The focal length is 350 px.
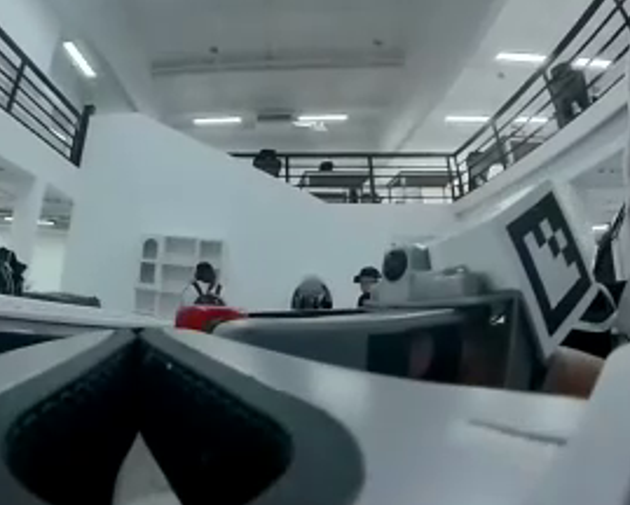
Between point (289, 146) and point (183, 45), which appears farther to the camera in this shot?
point (289, 146)

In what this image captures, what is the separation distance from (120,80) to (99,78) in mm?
439

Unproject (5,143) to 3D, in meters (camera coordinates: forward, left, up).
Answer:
(2.470, 3.010, 0.988)

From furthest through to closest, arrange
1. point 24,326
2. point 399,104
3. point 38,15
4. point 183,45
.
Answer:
point 399,104
point 183,45
point 38,15
point 24,326

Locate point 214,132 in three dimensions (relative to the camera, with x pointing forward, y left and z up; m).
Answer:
(8.369, 2.365, 2.998)

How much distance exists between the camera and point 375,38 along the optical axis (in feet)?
20.281

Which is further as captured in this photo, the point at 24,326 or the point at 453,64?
the point at 453,64

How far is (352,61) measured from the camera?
6.781m

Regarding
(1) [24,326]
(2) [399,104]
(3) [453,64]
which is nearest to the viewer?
(1) [24,326]

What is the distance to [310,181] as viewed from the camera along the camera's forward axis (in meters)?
6.638

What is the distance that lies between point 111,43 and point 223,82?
274.5cm

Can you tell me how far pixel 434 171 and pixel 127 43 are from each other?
20.675 feet

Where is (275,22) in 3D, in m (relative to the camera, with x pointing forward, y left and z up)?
(5.430, 0.376, 3.907)

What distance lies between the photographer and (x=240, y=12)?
5.050 metres

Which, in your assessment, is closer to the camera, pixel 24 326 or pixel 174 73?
pixel 24 326

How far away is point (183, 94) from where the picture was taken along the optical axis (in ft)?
23.224

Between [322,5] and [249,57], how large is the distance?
1.771 m

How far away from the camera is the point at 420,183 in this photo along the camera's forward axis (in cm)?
693.7

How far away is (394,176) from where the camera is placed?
6.950 metres

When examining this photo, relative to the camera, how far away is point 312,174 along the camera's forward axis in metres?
6.616

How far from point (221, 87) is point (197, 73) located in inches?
27.28

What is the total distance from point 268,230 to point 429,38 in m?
4.923

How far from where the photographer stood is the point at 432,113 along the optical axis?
27.140ft
